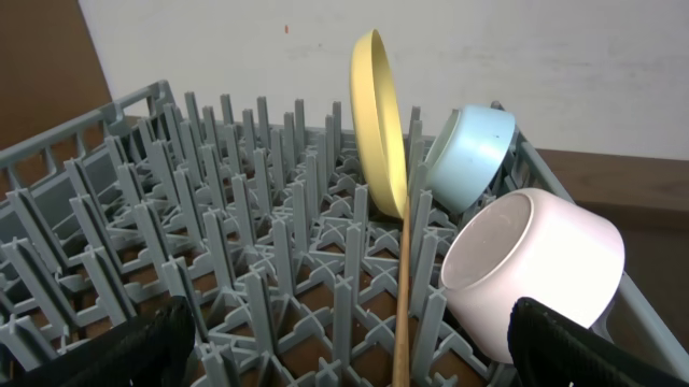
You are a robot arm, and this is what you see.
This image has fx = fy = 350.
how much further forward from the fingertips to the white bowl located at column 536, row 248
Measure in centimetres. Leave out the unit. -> 9.2
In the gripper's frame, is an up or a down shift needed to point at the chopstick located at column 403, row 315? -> down
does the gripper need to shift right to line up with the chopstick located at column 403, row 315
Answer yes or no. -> Yes.
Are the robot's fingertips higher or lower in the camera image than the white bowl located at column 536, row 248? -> Lower.
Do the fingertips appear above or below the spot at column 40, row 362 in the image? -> Above.
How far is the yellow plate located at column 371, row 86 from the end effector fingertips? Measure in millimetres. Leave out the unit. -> 215
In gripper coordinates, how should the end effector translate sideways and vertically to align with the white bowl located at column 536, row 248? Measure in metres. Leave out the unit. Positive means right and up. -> [+0.107, -0.041]
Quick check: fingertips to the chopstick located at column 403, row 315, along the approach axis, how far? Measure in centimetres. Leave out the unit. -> 11.7
